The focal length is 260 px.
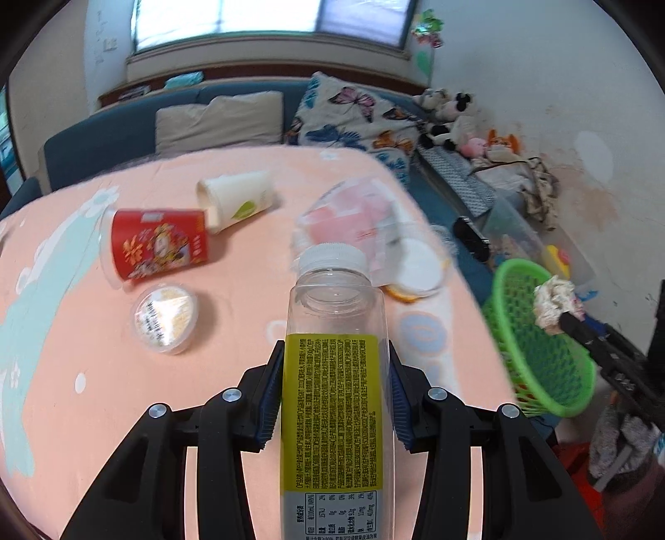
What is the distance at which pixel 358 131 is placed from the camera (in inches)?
38.05

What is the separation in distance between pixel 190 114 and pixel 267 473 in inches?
47.58

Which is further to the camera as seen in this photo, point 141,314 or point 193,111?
point 193,111

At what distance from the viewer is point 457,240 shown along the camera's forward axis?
2.816 feet

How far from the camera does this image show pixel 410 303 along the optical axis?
0.907ft

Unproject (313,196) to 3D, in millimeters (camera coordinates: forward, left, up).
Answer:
(371, 27, 130)

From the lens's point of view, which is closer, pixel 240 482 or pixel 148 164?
pixel 240 482

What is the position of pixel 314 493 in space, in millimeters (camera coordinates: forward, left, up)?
(64, 6, -71)

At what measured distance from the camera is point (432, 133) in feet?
3.487

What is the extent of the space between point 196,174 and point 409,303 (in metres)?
0.400

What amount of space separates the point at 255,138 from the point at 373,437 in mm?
1135

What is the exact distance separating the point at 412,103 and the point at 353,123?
42.2cm

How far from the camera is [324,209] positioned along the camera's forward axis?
10.10 inches

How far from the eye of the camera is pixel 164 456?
47 millimetres

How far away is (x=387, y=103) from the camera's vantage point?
0.966m

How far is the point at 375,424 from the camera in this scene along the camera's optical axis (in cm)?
8.0

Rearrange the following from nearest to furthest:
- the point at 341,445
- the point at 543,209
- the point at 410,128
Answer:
the point at 341,445 < the point at 543,209 < the point at 410,128

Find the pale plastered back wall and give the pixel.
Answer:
(561, 83)
